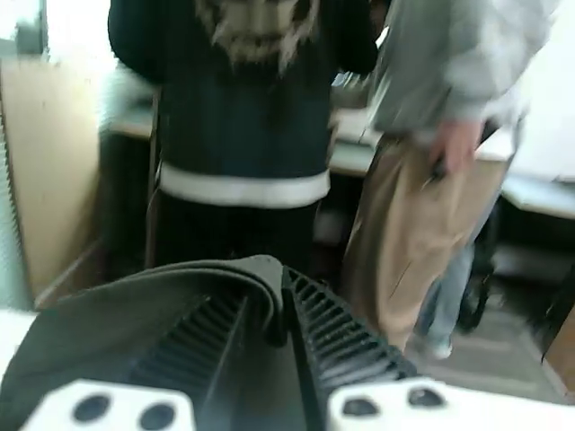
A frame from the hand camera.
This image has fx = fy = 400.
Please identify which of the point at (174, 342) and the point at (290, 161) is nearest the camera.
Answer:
It looks like the point at (174, 342) is nearer.
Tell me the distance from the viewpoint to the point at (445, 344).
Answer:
I'd say 170.4 centimeters.
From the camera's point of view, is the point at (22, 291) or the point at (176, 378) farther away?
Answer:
I'd go with the point at (22, 291).
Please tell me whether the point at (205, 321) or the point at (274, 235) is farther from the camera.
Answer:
Probably the point at (274, 235).
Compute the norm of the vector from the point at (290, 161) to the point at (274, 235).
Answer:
approx 17.7 centimeters
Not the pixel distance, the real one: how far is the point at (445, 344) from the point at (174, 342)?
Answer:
~181.1 centimeters
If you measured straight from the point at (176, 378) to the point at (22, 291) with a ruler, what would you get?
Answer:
Estimated: 150.7 centimeters.
